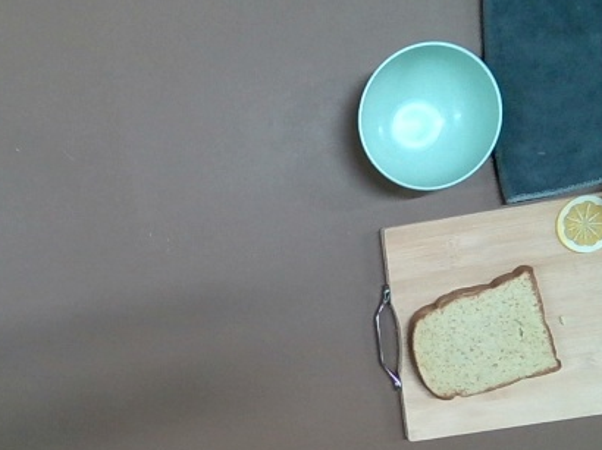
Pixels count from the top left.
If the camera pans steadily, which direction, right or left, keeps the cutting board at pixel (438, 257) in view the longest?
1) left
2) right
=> 2
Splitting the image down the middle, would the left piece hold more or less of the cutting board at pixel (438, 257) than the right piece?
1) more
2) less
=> 2
